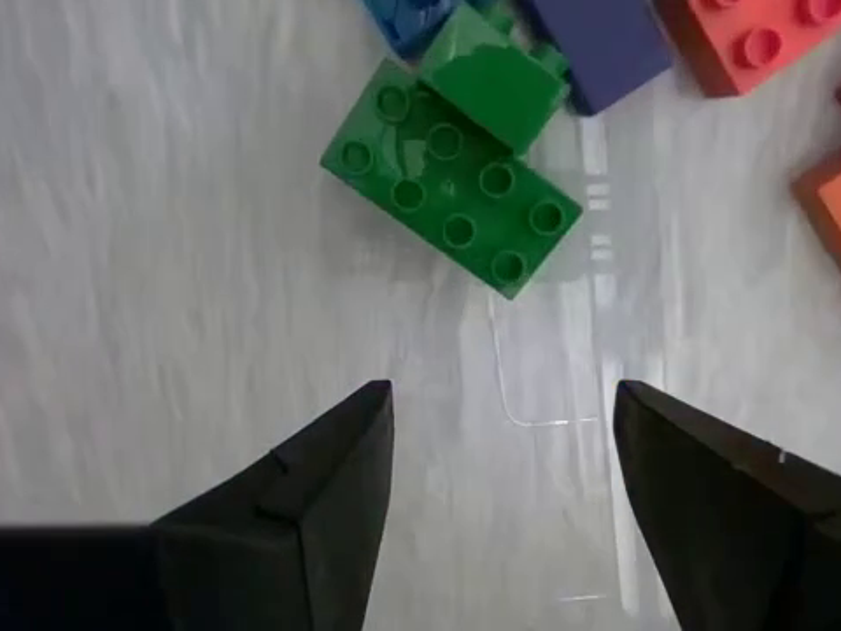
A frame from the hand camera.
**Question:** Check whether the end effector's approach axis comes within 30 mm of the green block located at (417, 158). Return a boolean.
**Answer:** false

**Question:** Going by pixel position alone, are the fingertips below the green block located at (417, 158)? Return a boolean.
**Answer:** true

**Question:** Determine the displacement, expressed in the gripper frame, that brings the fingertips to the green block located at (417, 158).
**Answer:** left 17 mm, up 42 mm, forward 55 mm

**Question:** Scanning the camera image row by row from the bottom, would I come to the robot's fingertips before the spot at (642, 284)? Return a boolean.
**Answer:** true

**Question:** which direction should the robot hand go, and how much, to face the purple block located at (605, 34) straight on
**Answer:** right 30 mm, up 72 mm

